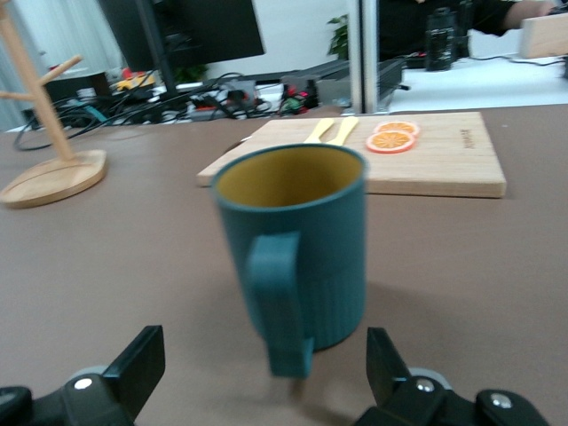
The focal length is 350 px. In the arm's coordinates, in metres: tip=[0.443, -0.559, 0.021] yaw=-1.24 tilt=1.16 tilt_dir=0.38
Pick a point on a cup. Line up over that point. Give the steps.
Cup: pixel (294, 248)
Where the gripper would land: (265, 346)
Gap right in the picture: about 0.020 m
Gap up in the picture: about 0.010 m
Picture right, in the arm's axes = (cos(yaw), sin(yaw)) = (cos(-1.24), sin(-1.24)) = (0.325, -0.946)
Picture up, in the arm's axes = (-sin(yaw), cos(yaw)) = (0.946, 0.325)
Move = gap right * picture right + gap up * picture up = 0.020 * (0.325, -0.946) + 0.010 * (0.946, 0.325) = (0.016, -0.016) m
Target = tip + move = (0.443, -0.559) + (0.016, -0.016) = (0.459, -0.575) m
Distance to move = sqrt(0.016^2 + (-0.016)^2) = 0.023 m
Already lined up (within 0.02 m)? 0.023 >= 0.02, so no
